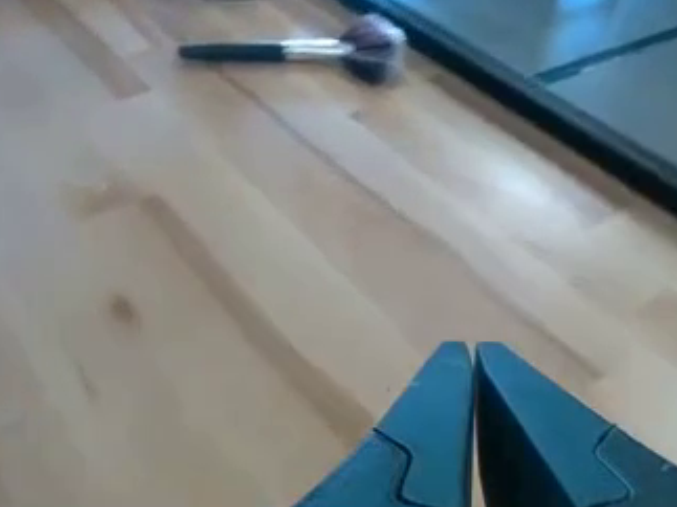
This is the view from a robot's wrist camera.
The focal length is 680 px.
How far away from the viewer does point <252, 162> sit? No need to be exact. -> 39cm
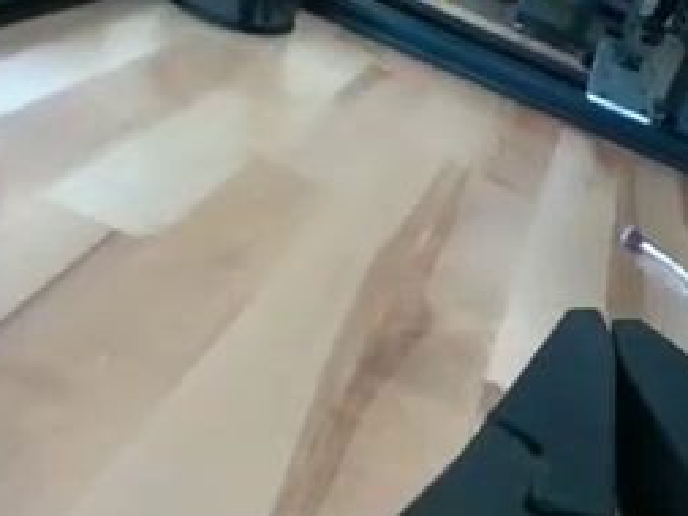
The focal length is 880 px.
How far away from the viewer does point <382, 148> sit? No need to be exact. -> 47cm
